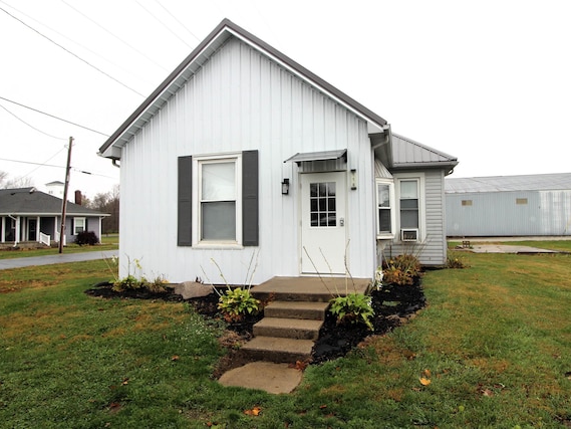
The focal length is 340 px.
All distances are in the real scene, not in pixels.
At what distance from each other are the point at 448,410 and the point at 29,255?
2305 centimetres

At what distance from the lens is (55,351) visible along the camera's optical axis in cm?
388

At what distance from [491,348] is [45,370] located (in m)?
4.65

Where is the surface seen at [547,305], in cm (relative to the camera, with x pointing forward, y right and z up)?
(536, 417, -145)

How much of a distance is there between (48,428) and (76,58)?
11.7 m

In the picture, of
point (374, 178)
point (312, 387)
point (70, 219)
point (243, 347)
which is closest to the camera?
point (312, 387)

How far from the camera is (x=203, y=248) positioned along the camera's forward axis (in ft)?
22.4

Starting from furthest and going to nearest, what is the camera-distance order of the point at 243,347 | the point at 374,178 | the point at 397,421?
the point at 374,178, the point at 243,347, the point at 397,421

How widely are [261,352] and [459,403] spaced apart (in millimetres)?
1956

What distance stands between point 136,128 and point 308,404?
6.62m

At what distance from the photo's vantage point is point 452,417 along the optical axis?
2.43 m

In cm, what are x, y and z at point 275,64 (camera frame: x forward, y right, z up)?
(644, -19, 285)

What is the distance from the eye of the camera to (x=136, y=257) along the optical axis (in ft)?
24.0

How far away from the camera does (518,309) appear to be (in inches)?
202

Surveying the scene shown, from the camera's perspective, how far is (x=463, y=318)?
4.66 m

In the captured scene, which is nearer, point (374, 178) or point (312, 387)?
point (312, 387)

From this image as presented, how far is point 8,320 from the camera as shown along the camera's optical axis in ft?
16.7

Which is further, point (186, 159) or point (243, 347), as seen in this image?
point (186, 159)

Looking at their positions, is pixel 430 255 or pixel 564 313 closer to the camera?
pixel 564 313

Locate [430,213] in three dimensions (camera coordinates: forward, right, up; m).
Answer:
(9.74, 4.17, 0.03)

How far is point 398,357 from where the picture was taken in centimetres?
348

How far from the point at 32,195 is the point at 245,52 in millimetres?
29885

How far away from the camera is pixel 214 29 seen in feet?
21.4
